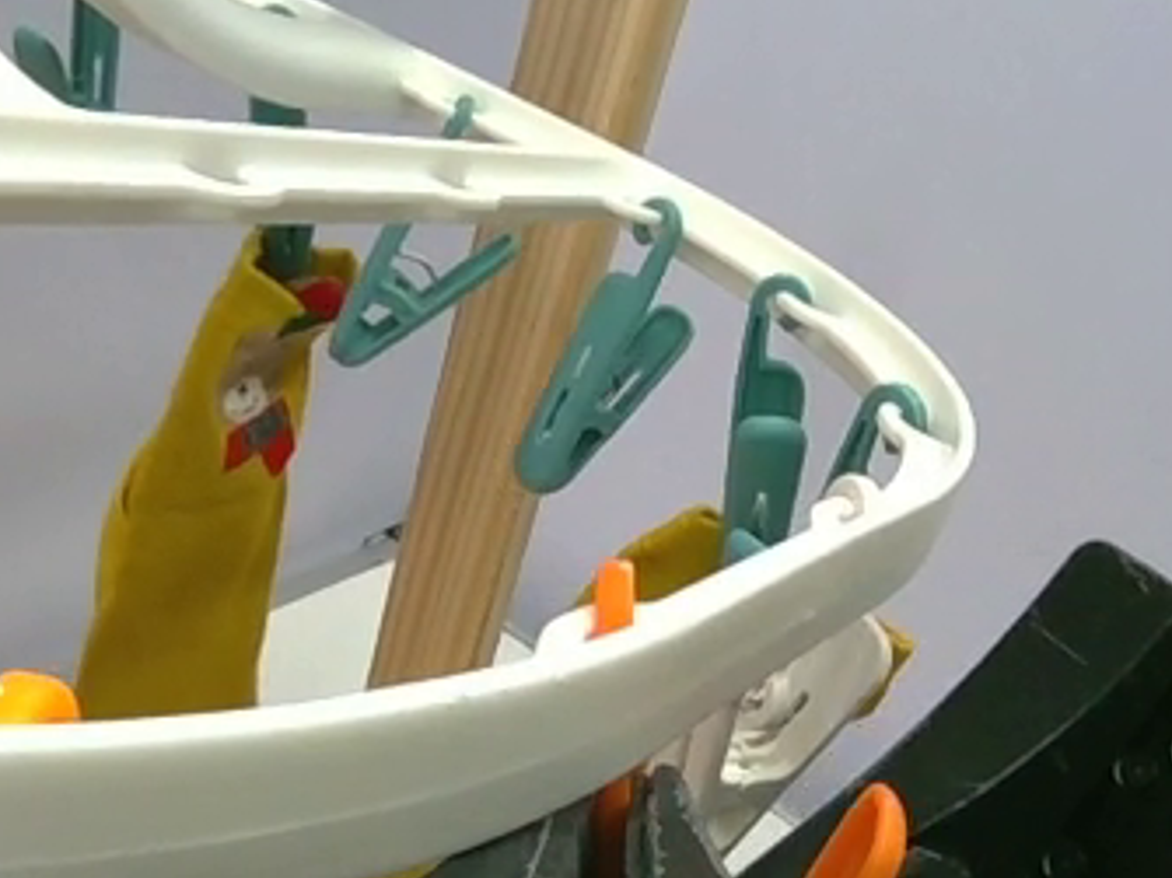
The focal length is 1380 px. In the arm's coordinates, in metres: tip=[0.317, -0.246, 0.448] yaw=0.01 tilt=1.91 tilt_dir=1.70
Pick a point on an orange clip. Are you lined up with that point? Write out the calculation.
Orange clip: at (851, 876)
Where the gripper would land if lowered straight down: (607, 786)
Error right in the picture ≈ 0.036 m
Error up in the picture ≈ 0.014 m, ignoring height (the point only appears below the landing spot because of the viewpoint)
Picture right, in the arm's axes = (cos(yaw), sin(yaw)) = (cos(0.01), sin(0.01)) = (1.000, 0.010)
Picture up, in the arm's axes = (-sin(yaw), cos(yaw)) = (-0.010, 1.000)
Move = error right × picture right + error up × picture up = 0.036 × (1.000, 0.010) + 0.014 × (-0.010, 1.000) = (0.036, 0.014) m
Target = tip + move = (0.317, -0.246) + (0.036, 0.014) = (0.353, -0.232) m
Length of the move = √(0.036² + 0.014²) = 0.039 m
Lined up (within 0.02 m)? 0.039 ≥ 0.02, so no
